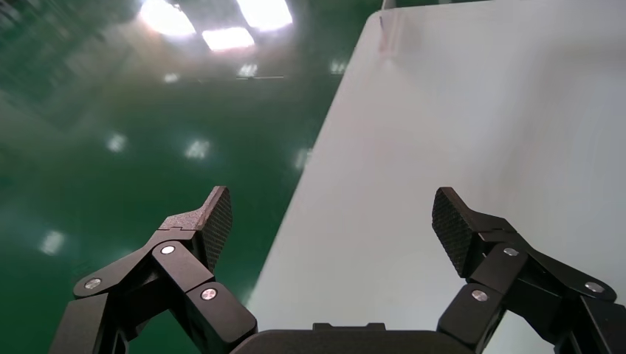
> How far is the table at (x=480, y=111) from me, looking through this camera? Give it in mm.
Maybe 620 mm.
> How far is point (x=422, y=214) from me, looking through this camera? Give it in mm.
Maybe 553 mm.
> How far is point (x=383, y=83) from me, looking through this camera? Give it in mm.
Maybe 725 mm.
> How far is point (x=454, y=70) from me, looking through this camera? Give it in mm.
Maybe 695 mm.
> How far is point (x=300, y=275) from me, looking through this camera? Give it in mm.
Maybe 542 mm.
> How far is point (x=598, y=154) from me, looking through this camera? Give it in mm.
Maybe 519 mm.
